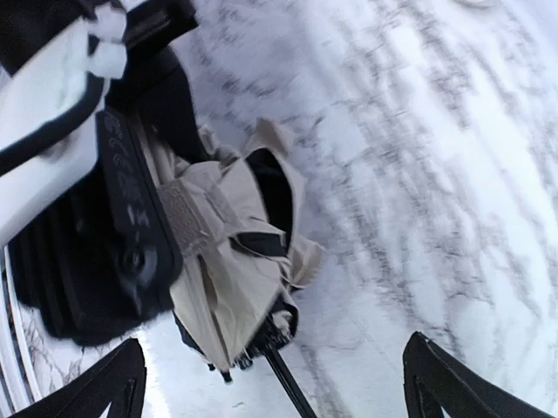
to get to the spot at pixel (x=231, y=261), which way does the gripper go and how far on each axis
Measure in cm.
1.5 cm left, then 2.3 cm up, then 2.6 cm forward

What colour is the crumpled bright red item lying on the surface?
Beige

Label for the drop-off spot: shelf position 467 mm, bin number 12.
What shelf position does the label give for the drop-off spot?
The label gives a shelf position of 467 mm.

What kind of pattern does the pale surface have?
It has a marble-like pattern of grey veins.

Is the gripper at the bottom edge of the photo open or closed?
It is open.

